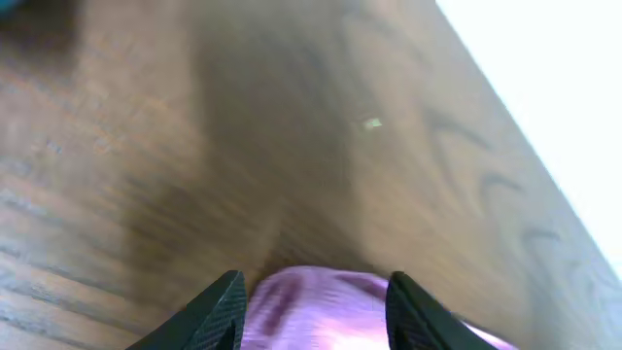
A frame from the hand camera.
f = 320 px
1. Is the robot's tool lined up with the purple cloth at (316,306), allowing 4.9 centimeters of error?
No.
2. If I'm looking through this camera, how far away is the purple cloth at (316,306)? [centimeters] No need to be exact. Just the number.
16
